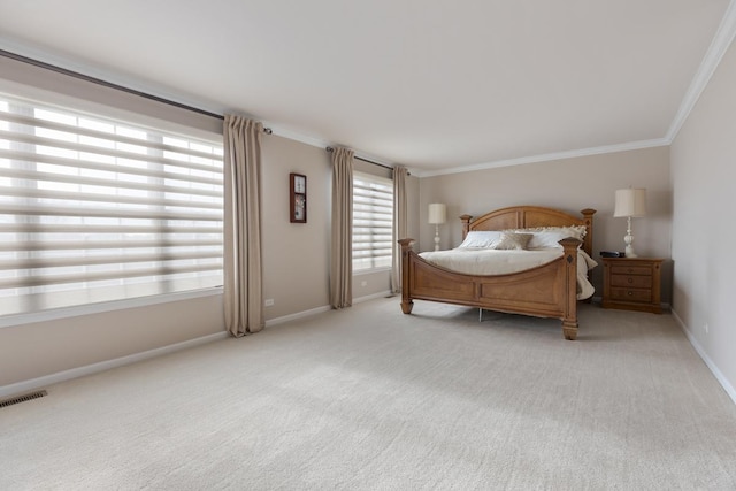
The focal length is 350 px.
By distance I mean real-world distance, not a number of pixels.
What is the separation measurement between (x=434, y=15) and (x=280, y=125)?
8.42 ft

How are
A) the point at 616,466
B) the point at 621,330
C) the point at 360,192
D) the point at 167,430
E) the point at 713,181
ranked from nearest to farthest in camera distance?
the point at 616,466 < the point at 167,430 < the point at 713,181 < the point at 621,330 < the point at 360,192

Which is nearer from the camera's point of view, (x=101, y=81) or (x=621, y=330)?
(x=101, y=81)

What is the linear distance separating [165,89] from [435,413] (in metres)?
3.48

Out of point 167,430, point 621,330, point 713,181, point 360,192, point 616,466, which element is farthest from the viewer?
point 360,192

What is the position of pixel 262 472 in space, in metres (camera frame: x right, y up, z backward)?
(-0.48, -1.04, -1.59)

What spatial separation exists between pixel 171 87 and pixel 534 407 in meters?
3.85

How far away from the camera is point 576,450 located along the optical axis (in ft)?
5.63

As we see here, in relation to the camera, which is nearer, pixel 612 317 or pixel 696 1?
pixel 696 1

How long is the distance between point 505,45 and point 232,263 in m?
3.14

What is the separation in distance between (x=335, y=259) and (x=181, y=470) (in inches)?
138

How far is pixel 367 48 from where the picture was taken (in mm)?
2482

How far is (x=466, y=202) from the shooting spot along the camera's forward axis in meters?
6.58

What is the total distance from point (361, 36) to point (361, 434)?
97.5 inches

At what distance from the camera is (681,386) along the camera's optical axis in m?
2.39

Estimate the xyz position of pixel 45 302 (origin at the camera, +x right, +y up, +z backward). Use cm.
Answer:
(-241, -43, -258)

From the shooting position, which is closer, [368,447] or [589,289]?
[368,447]

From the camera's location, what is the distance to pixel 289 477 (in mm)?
1547

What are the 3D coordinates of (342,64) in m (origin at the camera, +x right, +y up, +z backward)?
(-0.20, 1.42, -2.72)

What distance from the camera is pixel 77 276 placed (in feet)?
8.93

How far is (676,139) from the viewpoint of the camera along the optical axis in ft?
14.1

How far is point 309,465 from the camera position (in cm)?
163

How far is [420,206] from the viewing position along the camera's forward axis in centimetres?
719
